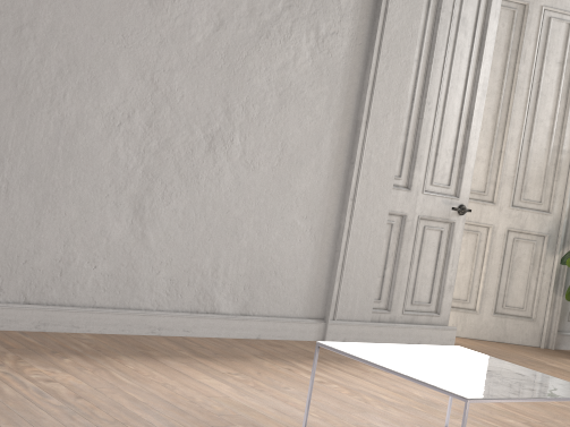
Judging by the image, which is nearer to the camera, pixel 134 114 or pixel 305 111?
pixel 134 114

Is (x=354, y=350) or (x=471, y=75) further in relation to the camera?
(x=471, y=75)

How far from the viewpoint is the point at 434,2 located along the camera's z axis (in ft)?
22.6

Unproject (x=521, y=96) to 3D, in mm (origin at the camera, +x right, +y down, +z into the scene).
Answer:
(1861, -916, 7783)

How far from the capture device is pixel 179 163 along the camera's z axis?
19.1ft

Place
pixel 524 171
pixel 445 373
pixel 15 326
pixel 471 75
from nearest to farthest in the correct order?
pixel 445 373 < pixel 15 326 < pixel 471 75 < pixel 524 171

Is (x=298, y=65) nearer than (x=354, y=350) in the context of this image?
No

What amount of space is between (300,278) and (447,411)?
199 cm

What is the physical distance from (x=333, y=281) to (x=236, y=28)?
1.78m

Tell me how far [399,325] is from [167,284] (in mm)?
1880

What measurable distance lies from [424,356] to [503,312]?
3.90m

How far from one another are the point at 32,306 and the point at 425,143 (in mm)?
2961

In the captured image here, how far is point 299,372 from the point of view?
547 cm

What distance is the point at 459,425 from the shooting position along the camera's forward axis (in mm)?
4810

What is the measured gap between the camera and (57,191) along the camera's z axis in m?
5.41

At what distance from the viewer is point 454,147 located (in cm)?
718

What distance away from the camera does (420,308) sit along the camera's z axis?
7.18 m

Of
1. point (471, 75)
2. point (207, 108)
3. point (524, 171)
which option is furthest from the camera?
point (524, 171)

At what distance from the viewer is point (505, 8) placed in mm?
7710

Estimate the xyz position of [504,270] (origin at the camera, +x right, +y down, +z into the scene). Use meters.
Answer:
(1.73, 0.45, 7.89)

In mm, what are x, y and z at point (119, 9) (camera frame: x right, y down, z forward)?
(-901, -1112, 5468)

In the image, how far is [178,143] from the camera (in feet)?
19.0

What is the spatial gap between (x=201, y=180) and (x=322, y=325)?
135cm
